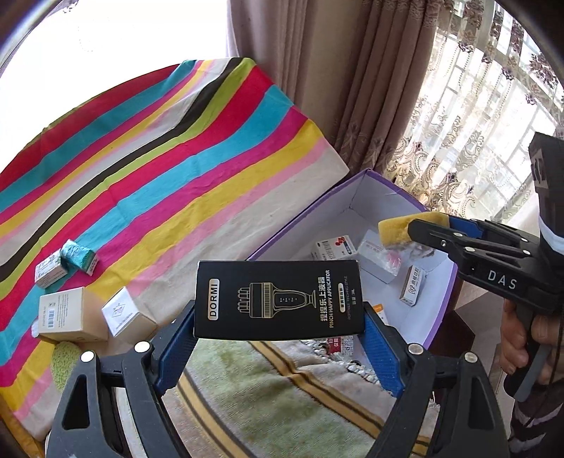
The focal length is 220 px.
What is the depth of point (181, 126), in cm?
41.9
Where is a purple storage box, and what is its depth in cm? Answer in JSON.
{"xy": [353, 207], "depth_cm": 45.1}
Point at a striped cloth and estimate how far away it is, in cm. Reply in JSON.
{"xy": [190, 161], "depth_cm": 35.1}
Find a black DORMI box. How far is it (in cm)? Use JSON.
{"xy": [243, 299], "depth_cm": 9.6}
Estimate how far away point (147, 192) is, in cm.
30.4
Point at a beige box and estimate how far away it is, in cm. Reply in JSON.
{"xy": [130, 322], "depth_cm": 15.8}
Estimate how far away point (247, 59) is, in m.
0.35
